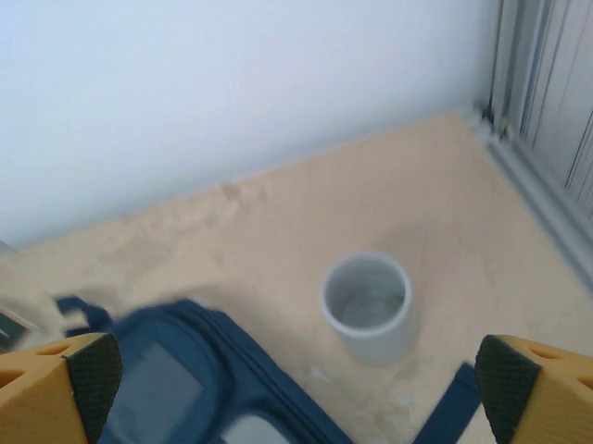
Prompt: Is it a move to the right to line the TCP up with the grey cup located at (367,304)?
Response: yep

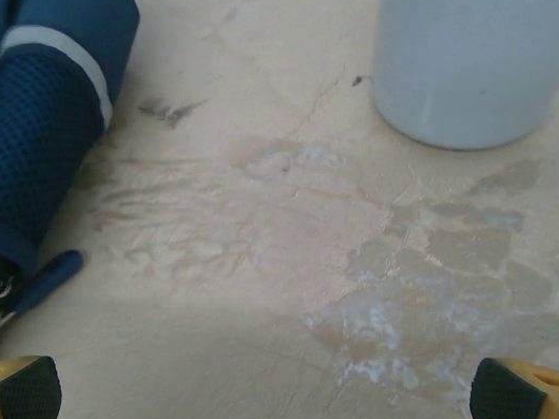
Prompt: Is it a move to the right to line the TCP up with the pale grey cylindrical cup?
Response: yep

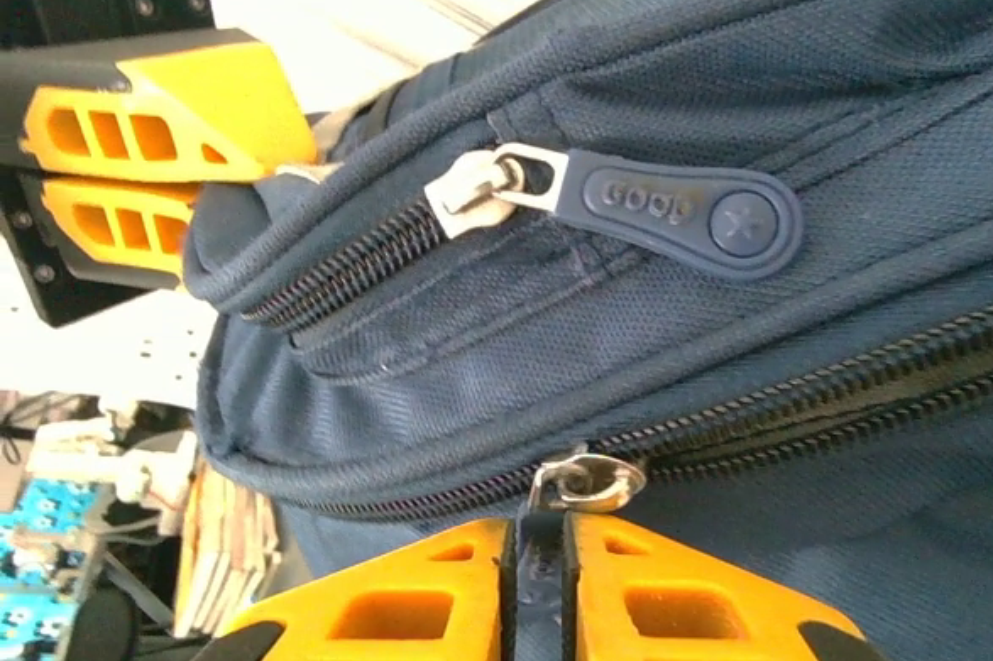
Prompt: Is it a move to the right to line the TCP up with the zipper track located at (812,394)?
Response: yep

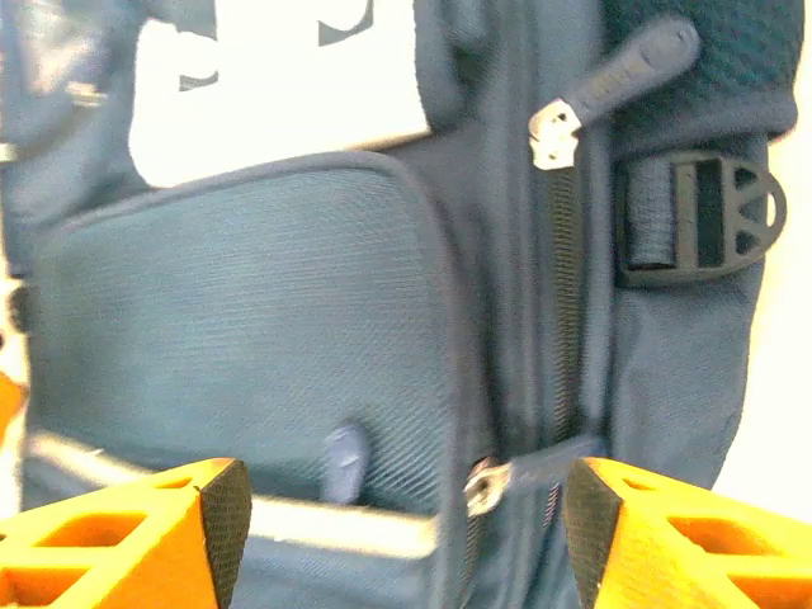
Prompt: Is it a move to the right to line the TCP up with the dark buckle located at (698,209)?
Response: yep

